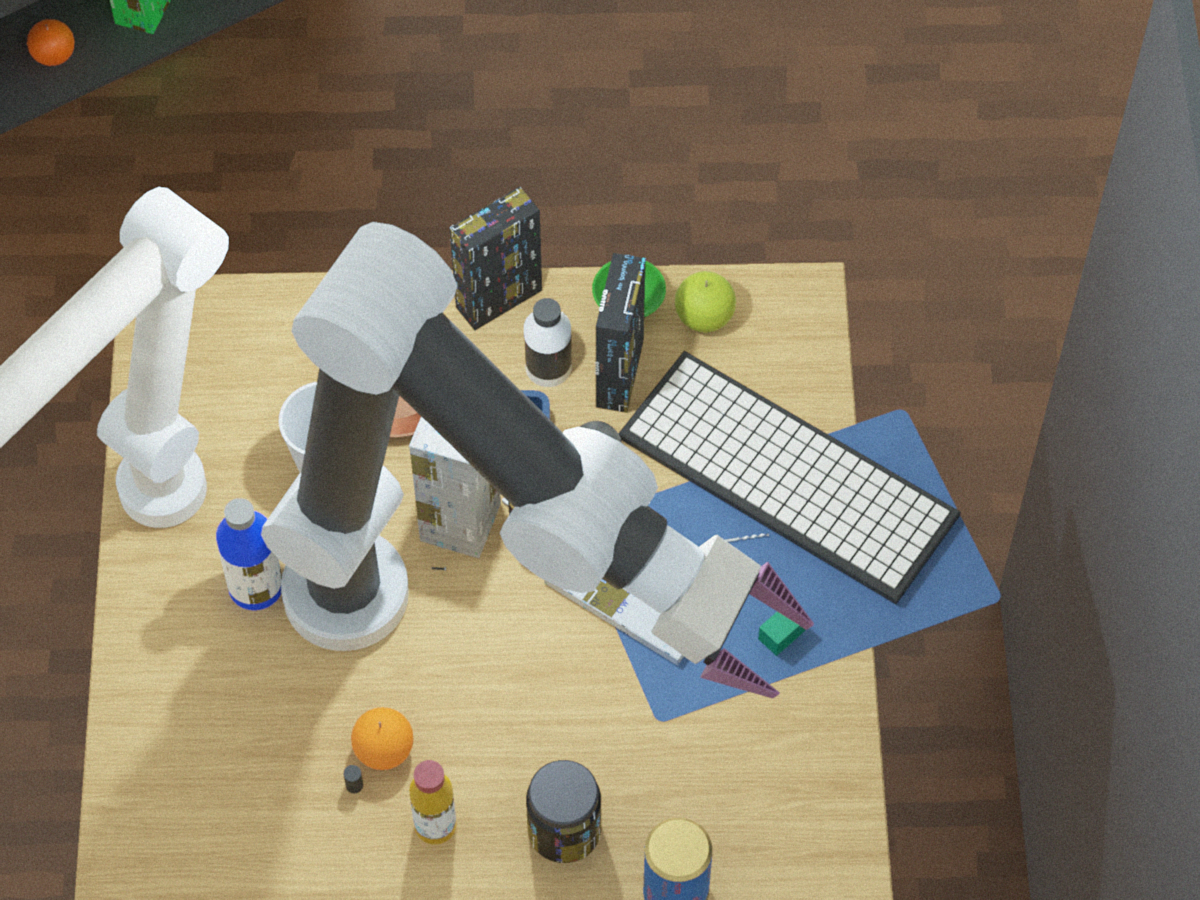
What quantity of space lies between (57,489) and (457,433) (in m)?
1.719

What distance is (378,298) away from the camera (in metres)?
2.466

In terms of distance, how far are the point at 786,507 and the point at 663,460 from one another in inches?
5.69

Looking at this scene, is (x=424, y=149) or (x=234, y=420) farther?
(x=424, y=149)

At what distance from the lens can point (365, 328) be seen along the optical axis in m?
2.454

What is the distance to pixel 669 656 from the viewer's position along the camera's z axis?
9.981 feet

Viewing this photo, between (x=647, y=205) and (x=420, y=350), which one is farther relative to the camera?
(x=647, y=205)

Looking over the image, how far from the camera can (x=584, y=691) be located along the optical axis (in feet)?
9.953

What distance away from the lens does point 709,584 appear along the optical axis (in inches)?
102.76

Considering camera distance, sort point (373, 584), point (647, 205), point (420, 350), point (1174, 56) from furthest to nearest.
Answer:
point (647, 205) → point (373, 584) → point (1174, 56) → point (420, 350)

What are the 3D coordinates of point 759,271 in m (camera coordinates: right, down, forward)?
(0.181, -0.202, 3.292)

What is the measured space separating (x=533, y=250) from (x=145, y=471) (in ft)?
1.638

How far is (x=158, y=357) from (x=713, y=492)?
2.040 feet

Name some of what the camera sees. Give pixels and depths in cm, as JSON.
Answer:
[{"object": "can", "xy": [677, 861], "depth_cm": 281.0}, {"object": "bottle", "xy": [547, 344], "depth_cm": 314.2}]

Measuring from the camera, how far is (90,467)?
13.592 ft

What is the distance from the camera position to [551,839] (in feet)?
9.460

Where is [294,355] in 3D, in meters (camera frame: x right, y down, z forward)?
(-0.340, -0.105, 3.237)

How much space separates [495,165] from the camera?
14.443ft
